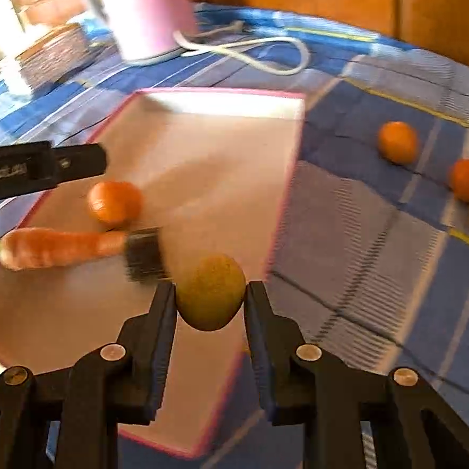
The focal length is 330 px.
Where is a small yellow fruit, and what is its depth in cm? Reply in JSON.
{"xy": [209, 296], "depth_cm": 10.8}
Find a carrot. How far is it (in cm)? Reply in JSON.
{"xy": [26, 248], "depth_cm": 19.7}
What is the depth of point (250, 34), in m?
0.52
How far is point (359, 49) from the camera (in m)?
0.42
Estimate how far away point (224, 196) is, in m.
0.25
